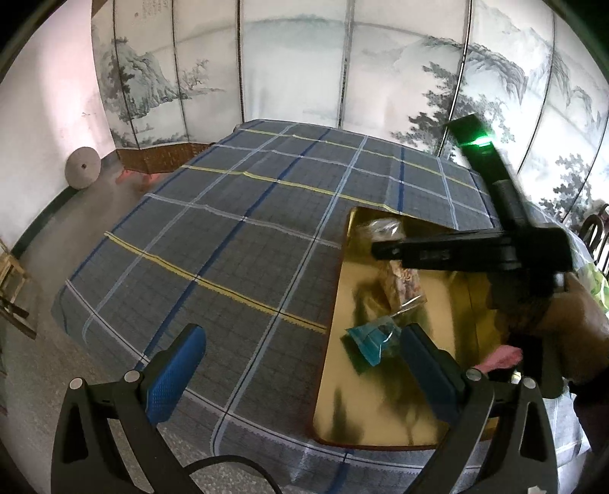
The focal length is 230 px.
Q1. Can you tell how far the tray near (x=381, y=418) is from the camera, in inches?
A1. around 6.1 inches

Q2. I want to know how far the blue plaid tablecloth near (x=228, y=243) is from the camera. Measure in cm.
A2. around 28.0 centimeters

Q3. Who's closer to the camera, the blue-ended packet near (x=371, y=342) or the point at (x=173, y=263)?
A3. the blue-ended packet near (x=371, y=342)

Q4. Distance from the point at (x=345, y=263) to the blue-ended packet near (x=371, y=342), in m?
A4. around 0.104 meters

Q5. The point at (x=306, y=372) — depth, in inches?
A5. around 7.3 inches

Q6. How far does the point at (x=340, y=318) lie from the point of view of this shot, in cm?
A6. around 22.0 centimeters

